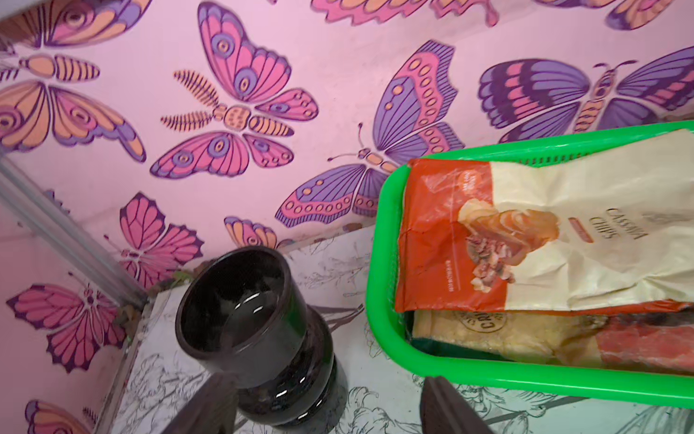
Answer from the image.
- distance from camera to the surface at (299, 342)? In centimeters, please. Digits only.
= 23.7
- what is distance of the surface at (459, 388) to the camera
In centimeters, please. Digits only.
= 31.0
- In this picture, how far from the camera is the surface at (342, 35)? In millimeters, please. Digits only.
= 373
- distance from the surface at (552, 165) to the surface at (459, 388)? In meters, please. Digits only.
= 0.246
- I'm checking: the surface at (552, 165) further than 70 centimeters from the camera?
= No
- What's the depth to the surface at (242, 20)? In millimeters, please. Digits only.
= 348
